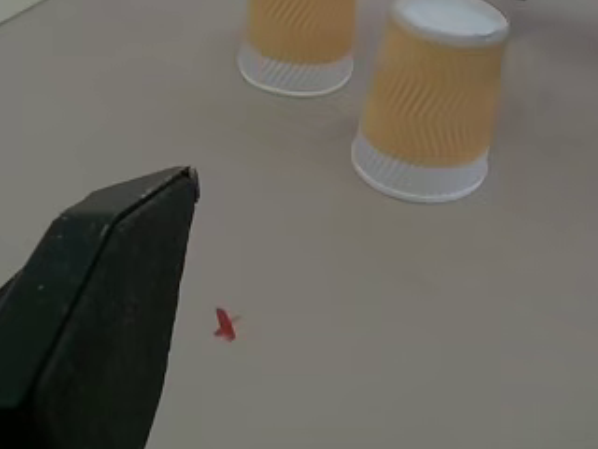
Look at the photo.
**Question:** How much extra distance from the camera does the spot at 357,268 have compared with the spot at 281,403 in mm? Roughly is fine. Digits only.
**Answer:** 50

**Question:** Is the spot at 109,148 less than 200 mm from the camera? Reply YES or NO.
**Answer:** NO.

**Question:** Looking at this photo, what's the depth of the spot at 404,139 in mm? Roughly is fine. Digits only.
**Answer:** 326

